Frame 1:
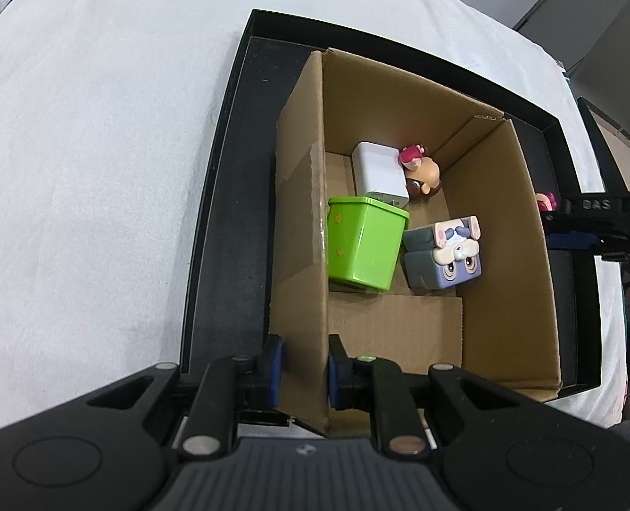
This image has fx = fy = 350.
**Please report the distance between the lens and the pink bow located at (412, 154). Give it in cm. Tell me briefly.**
25.4 centimeters from the camera.

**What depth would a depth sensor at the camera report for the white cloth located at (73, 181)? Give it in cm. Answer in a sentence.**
I'd say 21.9 centimeters.

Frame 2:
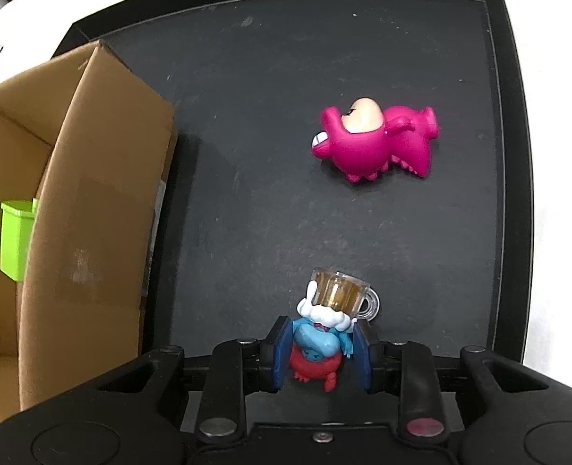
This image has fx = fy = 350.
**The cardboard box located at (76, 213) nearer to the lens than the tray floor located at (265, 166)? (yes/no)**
Yes

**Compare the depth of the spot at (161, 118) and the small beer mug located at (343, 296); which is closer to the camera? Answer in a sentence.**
Pretty sure it's the small beer mug located at (343, 296).

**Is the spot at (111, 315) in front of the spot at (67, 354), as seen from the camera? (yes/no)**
No

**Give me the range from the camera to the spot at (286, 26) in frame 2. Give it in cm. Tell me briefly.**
Roughly 23.4 centimeters from the viewpoint.

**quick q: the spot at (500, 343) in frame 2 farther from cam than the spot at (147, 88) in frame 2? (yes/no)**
No

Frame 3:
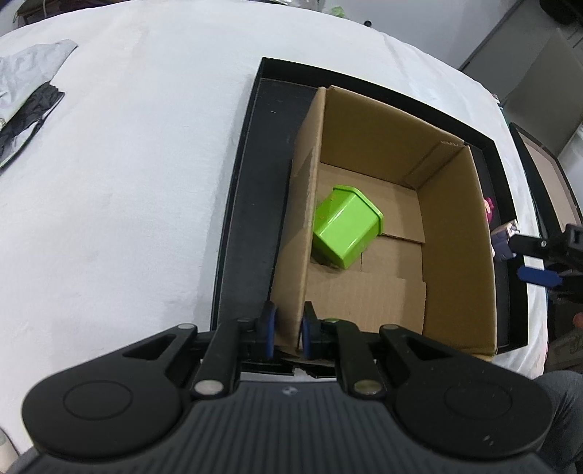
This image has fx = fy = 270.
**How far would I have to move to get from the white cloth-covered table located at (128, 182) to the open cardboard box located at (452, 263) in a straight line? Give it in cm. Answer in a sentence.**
They're about 32.5 centimeters apart.

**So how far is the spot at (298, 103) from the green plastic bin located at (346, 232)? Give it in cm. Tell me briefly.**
Estimated: 20.4 centimeters.

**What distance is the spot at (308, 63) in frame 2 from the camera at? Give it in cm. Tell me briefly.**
Approximately 22.1 centimeters.

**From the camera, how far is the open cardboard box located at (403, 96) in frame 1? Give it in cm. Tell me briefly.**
Approximately 21.4 centimeters.

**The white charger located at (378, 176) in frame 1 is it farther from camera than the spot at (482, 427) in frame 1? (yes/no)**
Yes

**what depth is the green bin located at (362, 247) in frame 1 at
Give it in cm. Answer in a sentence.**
It's roughly 20.0 centimeters from the lens.

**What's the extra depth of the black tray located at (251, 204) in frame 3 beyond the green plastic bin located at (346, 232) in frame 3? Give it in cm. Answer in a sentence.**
The black tray located at (251, 204) in frame 3 is 5.1 centimeters farther back.

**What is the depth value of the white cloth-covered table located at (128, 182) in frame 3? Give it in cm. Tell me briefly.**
23.7 centimeters from the camera.

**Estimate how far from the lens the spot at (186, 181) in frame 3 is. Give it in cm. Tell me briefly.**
Depth: 25.0 centimeters.

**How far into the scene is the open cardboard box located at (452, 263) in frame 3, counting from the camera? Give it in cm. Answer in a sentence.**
The depth is 21.9 centimeters.

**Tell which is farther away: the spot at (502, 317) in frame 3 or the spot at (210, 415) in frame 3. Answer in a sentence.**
My answer is the spot at (502, 317) in frame 3.

